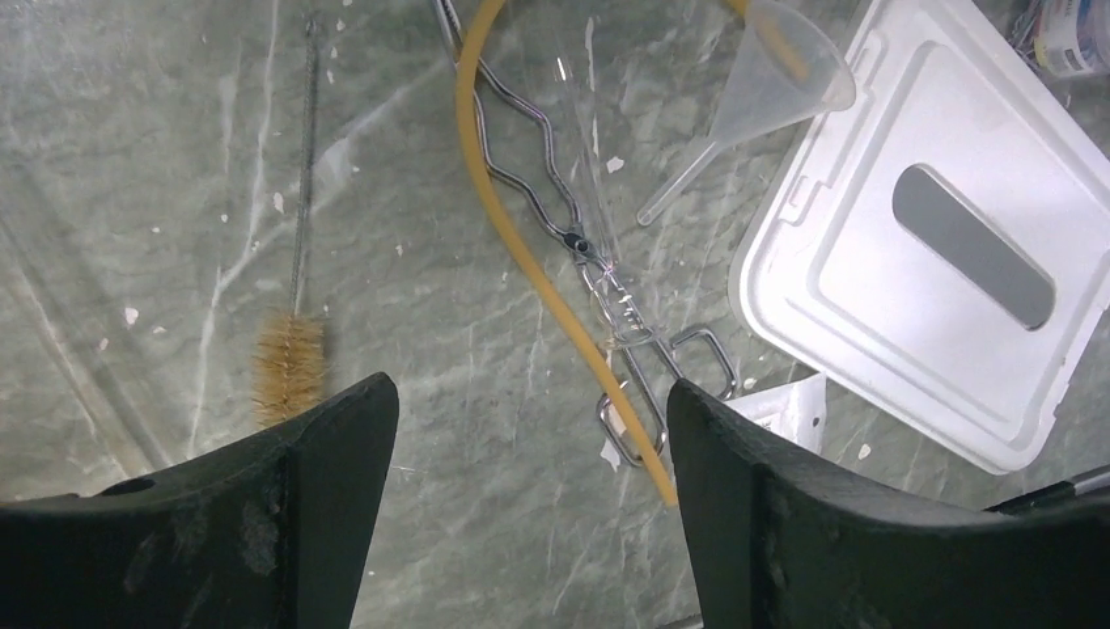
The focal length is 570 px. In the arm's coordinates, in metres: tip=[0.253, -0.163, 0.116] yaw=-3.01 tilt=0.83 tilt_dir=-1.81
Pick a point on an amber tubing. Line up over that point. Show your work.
Amber tubing: at (475, 36)
Going straight down, the gripper lands at: (452, 327)
Gap right in the image ≈ 0.009 m
Gap up in the image ≈ 0.119 m
Image right, in the arm's axes = (cos(yaw), sin(yaw)) = (cos(-3.01), sin(-3.01)) = (-0.991, -0.131)
Image up, in the arm's axes = (-sin(yaw), cos(yaw)) = (0.131, -0.991)
Move = gap right × image right + gap up × image up = 0.009 × (-0.991, -0.131) + 0.119 × (0.131, -0.991) = (0.007, -0.119) m
Goal = tip + move = (0.253, -0.163) + (0.007, -0.119) = (0.260, -0.282) m
Distance to move = √(0.007² + (-0.119)²) = 0.119 m
Lined up before moving (within 0.02 m)? 0.119 ≥ 0.02, so no
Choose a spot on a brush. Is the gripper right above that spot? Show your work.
Brush: at (291, 340)
Going straight down, the gripper lands at: (452, 327)
Gap right in the image ≈ -0.065 m
Gap up in the image ≈ -0.001 m
Image right, in the arm's axes = (cos(yaw), sin(yaw)) = (cos(-3.01), sin(-3.01)) = (-0.991, -0.131)
Image up, in the arm's axes = (-sin(yaw), cos(yaw)) = (0.131, -0.991)
Move = gap right × image right + gap up × image up = -0.065 × (-0.991, -0.131) + (-0.001) × (0.131, -0.991) = (0.064, 0.010) m
Goal = tip + move = (0.253, -0.163) + (0.064, 0.010) = (0.317, -0.153) m
Distance to move = √(0.064² + 0.010²) = 0.065 m
Lined up (within 0.02 m)? 0.065 ≥ 0.02, so no
